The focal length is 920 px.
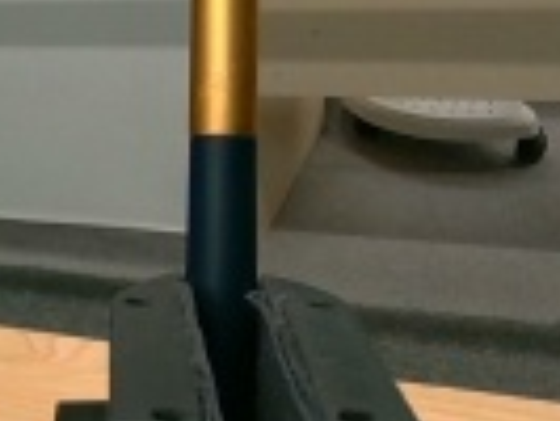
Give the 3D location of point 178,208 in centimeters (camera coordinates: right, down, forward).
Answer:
(-17.7, -0.2, 157.5)

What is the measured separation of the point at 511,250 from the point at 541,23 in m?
0.432

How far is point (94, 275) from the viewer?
1.607 metres

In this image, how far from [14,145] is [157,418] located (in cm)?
158.9

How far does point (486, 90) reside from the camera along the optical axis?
138.2 cm

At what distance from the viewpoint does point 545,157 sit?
6.145ft

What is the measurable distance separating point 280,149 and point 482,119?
380mm

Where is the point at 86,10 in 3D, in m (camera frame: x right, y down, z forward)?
(-0.303, -0.309, 1.425)

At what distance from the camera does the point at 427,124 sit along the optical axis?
1.828 metres

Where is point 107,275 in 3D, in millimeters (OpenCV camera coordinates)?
(-309, 116, 1607)

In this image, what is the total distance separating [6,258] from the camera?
1686 mm

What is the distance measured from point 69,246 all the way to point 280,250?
383 millimetres

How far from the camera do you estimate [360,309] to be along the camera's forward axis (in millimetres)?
1488

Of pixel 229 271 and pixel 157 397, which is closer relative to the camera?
pixel 157 397

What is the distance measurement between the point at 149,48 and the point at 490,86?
504 mm

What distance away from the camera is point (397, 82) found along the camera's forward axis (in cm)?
140.7

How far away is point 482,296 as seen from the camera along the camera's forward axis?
4.912 ft

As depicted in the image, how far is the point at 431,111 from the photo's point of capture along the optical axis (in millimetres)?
1850

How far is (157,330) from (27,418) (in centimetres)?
36.4
